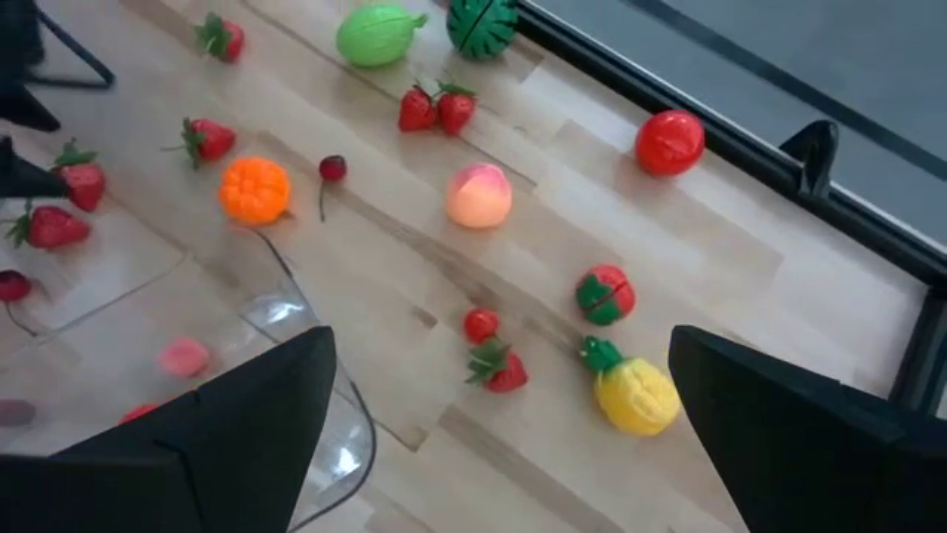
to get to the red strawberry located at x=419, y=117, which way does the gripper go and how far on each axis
left: 5.5 cm, then up: 2.9 cm, then forward: 33.0 cm
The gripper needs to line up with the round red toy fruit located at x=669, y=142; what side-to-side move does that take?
right: 15.3 cm
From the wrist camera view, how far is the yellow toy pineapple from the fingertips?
24.7 cm
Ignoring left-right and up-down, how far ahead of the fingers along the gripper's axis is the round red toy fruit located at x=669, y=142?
31.4 cm
